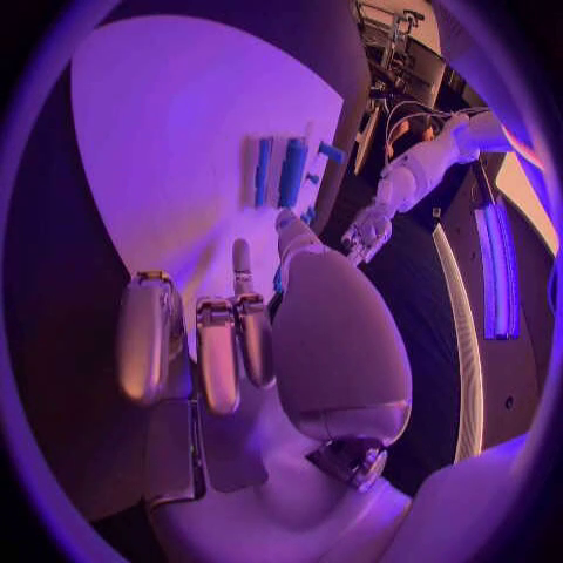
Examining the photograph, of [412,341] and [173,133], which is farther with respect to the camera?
[412,341]

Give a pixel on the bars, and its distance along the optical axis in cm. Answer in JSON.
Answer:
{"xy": [290, 173], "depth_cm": 14.8}

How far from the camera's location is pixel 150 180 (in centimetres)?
6.5

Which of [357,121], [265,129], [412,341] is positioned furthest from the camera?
[412,341]

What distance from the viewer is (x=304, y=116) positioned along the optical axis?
0.515 ft

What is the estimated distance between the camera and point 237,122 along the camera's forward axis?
94 mm

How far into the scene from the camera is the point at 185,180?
0.085 metres

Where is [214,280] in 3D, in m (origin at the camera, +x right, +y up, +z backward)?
(-0.068, -0.001, -0.160)

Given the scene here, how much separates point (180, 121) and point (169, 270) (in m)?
0.082

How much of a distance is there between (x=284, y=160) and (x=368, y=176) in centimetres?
226.0

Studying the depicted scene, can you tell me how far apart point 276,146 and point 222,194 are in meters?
0.061

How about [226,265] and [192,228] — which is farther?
[226,265]

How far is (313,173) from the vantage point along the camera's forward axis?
26.2 centimetres

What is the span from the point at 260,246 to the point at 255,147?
0.390 ft

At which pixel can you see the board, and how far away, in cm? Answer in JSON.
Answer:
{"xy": [163, 154], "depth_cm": 6.4}

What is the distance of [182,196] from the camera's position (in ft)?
0.289

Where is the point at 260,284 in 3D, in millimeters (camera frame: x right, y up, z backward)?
(-32, -7, -289)

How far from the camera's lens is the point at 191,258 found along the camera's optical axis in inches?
4.73

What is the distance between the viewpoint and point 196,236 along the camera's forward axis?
11.5 cm
